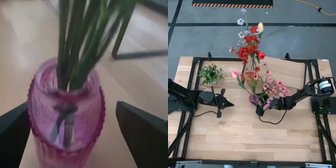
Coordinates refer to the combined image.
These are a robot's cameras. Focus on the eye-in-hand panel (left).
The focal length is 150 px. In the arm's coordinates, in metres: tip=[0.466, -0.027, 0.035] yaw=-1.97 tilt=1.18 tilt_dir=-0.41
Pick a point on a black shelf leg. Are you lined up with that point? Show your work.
Black shelf leg: at (122, 32)
Going straight down, the gripper lands at: (77, 109)
Offset right in the image ≈ 0.070 m
Offset up in the image ≈ 0.125 m
Image right, in the arm's axes = (cos(yaw), sin(yaw)) = (cos(-1.97), sin(-1.97)) = (-0.389, -0.921)
Image up, in the arm's axes = (-sin(yaw), cos(yaw)) = (0.921, -0.389)
Move = offset right × image right + offset up × image up = 0.070 × (-0.389, -0.921) + 0.125 × (0.921, -0.389) = (0.088, -0.113) m
Goal = tip + move = (0.466, -0.027) + (0.088, -0.113) = (0.554, -0.140) m
Distance to move = √(0.088² + (-0.113)²) = 0.143 m
Lined up (within 0.02 m)? 0.143 ≥ 0.02, so no
